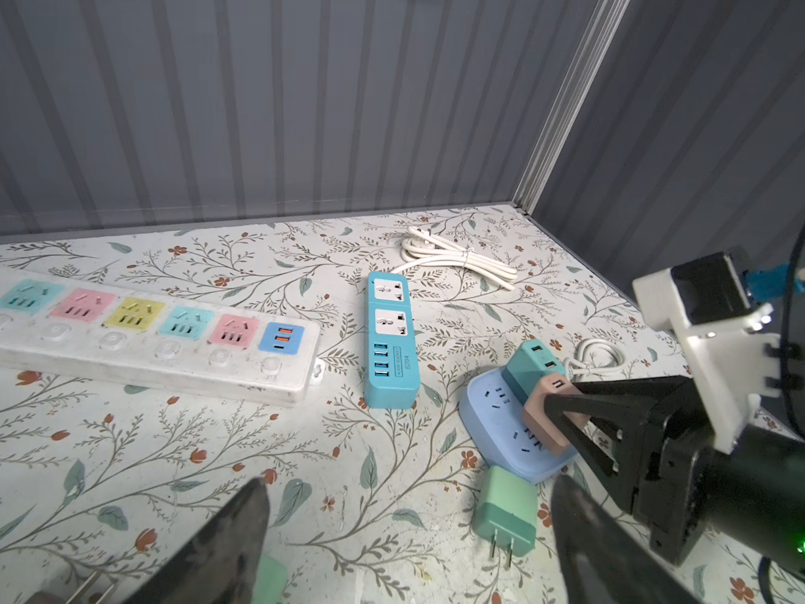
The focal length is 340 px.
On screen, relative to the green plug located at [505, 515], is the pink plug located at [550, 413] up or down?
up
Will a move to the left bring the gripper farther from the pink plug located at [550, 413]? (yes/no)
yes
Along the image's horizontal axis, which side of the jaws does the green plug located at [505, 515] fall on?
right
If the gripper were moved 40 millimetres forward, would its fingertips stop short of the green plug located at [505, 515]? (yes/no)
yes
